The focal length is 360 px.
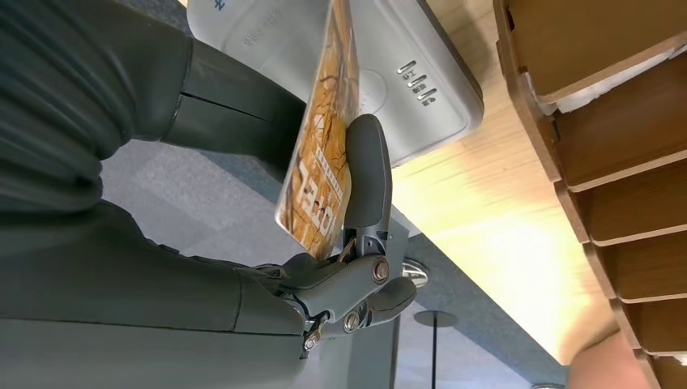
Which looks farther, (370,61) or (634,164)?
(370,61)

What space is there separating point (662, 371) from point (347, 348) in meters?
1.148

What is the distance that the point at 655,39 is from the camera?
99 millimetres

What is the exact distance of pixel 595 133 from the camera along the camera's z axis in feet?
0.443

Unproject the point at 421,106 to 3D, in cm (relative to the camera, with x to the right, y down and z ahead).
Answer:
(3.6, -4.1, 16.9)

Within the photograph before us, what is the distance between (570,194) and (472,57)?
0.278 feet

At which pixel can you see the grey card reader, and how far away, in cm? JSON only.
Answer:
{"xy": [406, 73], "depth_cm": 15.6}

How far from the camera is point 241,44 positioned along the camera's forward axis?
0.158m

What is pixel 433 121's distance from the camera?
0.573 feet

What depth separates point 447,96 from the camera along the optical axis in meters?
0.162

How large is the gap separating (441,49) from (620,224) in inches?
3.72

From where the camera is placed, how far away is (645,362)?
148 millimetres

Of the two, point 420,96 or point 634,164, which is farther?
point 420,96

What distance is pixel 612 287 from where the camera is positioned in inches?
5.45

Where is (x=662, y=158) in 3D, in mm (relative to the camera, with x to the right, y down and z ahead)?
(100, -11, 113)

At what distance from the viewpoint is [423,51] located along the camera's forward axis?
0.483 feet

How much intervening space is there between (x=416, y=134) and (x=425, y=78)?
0.108 feet
